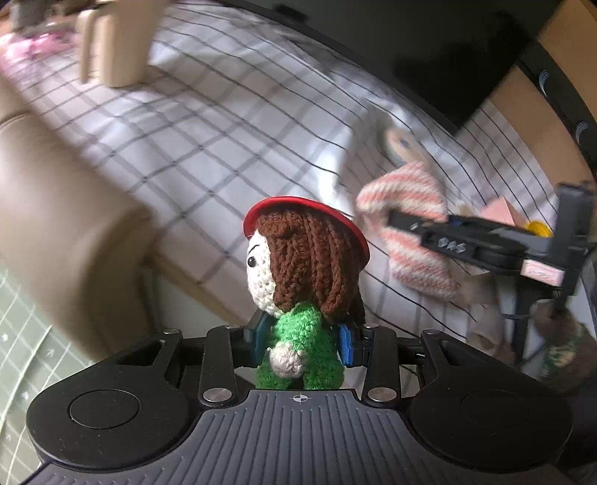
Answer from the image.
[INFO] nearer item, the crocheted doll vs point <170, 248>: crocheted doll
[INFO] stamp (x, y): stamp not found
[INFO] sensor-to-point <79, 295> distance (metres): 0.095
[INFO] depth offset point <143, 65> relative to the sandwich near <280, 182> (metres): not in frame
